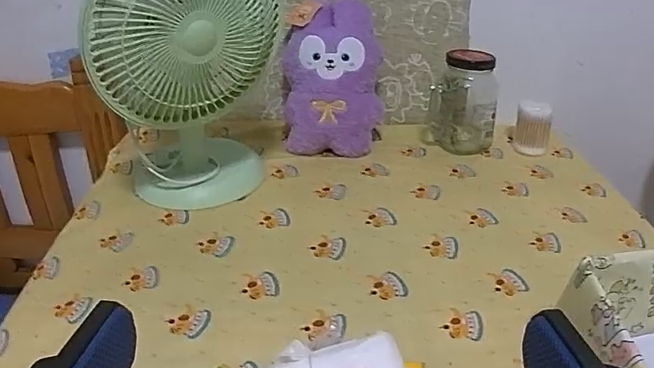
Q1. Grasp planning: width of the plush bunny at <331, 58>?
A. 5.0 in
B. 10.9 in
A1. A.

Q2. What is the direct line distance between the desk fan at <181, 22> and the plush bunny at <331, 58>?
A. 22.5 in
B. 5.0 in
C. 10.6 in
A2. C.

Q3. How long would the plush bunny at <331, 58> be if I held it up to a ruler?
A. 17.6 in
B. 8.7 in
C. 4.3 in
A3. B.

